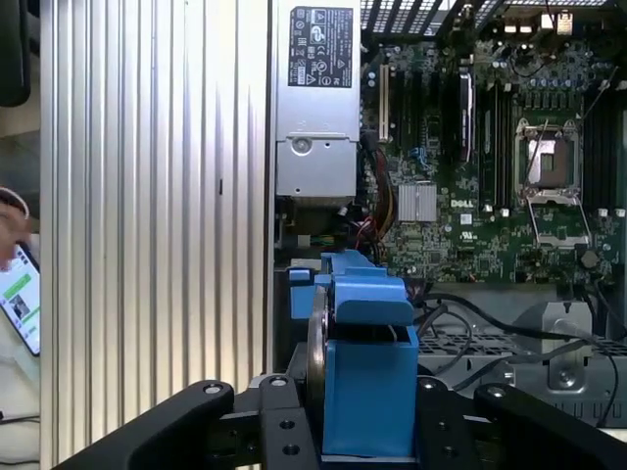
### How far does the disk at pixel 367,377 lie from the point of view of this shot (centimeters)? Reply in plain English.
The disk at pixel 367,377 appears at a camera distance of 10.0 centimeters.

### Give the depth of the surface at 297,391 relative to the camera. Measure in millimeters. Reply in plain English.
The estimated depth of the surface at 297,391 from the camera is 108 millimeters.

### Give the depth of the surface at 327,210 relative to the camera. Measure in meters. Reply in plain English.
The surface at 327,210 is at a depth of 0.418 meters.

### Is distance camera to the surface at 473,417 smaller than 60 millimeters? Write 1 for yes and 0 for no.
0

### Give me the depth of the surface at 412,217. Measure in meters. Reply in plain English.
The camera sees the surface at 412,217 at a depth of 0.449 meters.

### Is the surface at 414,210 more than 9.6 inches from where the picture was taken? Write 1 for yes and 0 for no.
1

